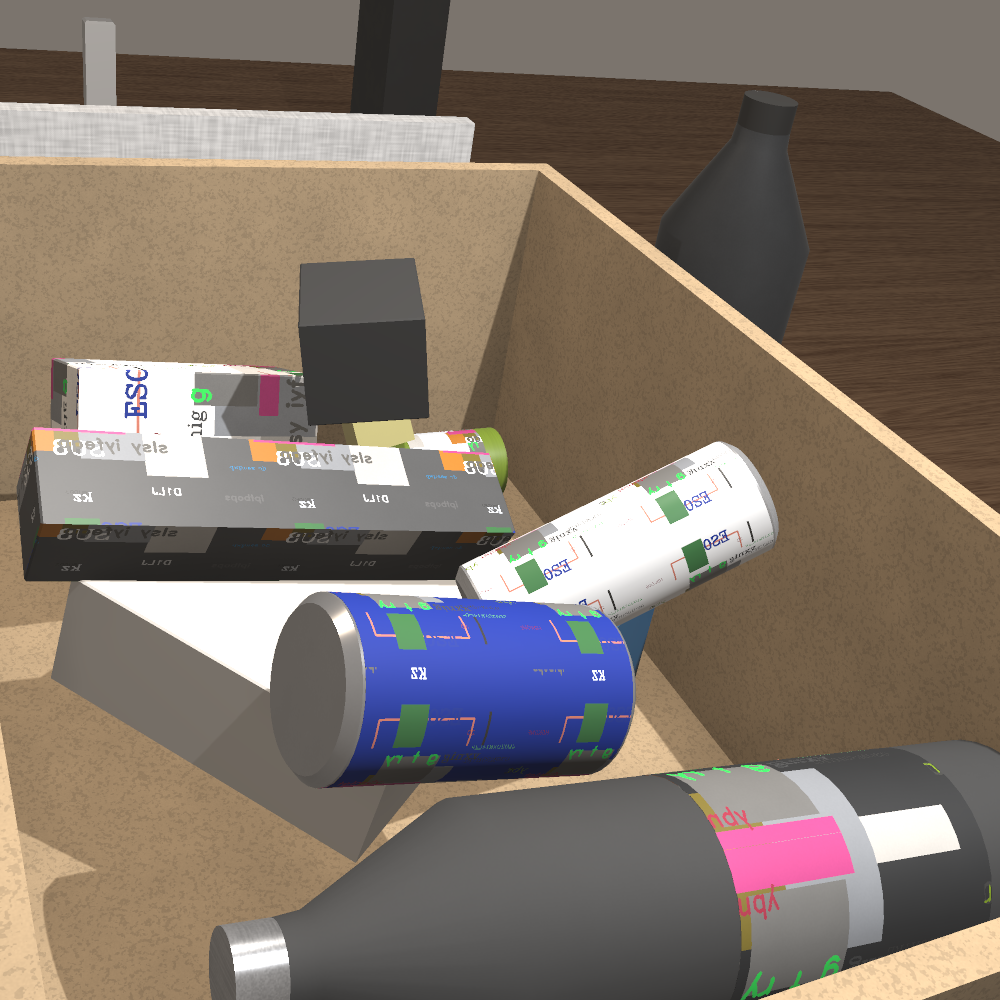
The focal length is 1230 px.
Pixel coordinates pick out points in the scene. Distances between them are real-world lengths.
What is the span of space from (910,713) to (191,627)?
0.314 metres

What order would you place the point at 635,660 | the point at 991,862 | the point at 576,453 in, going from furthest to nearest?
the point at 576,453 > the point at 635,660 > the point at 991,862

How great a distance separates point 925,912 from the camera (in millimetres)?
432

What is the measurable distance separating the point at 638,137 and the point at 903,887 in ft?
15.628

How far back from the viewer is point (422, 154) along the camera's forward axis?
45.15 inches

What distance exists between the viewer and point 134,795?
592 mm

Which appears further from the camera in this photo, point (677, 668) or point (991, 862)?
point (677, 668)

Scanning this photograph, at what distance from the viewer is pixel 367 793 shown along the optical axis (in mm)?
472

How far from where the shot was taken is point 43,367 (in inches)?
29.08

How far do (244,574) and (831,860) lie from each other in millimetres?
261

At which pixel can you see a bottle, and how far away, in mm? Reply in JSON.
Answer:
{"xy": [647, 886], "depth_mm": 383}

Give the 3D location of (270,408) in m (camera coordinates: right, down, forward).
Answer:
(-0.120, -0.048, 0.646)

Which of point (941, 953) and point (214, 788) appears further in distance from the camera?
point (214, 788)

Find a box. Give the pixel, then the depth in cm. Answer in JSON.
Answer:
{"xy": [250, 509], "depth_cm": 50.0}

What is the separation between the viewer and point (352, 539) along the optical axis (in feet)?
1.716

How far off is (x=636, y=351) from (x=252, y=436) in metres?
0.230

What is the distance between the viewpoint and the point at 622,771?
0.657m

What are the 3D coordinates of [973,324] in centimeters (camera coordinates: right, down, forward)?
(142.8, -52.9, 371.2)

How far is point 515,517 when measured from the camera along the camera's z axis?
85.2 centimetres
